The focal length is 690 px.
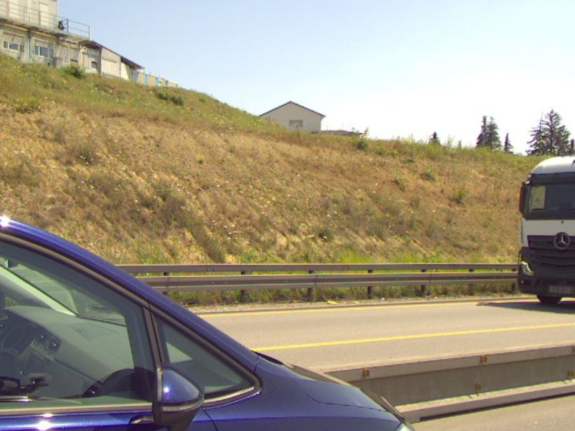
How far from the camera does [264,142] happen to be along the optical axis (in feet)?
95.0

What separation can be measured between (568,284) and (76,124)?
15.7m

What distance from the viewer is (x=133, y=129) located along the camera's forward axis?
81.7ft

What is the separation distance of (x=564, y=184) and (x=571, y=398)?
14.4 meters

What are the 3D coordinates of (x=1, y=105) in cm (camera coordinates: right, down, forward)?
(-963, -359, 2203)

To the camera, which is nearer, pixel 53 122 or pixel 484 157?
pixel 53 122

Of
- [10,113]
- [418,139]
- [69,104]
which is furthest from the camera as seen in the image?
[418,139]

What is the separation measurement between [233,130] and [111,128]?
598cm

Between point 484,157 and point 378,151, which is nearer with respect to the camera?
point 378,151

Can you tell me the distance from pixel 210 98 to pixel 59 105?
27.2 meters

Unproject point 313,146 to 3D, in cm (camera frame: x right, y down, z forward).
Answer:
(97, -294, 3126)

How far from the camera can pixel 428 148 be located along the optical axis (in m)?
36.8

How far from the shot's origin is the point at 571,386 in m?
7.64

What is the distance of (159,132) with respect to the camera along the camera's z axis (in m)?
25.6

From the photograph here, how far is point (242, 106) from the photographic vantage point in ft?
199

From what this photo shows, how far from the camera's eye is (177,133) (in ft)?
85.8

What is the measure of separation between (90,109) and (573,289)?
16.5 m

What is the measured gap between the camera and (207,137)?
2706 cm

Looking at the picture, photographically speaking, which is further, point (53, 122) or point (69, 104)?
point (69, 104)

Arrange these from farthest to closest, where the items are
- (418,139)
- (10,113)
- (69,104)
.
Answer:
(418,139) > (69,104) > (10,113)

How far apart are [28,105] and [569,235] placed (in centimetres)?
1687

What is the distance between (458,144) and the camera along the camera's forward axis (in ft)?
130

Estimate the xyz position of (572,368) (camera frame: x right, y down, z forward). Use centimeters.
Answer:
(284, 151, 773)
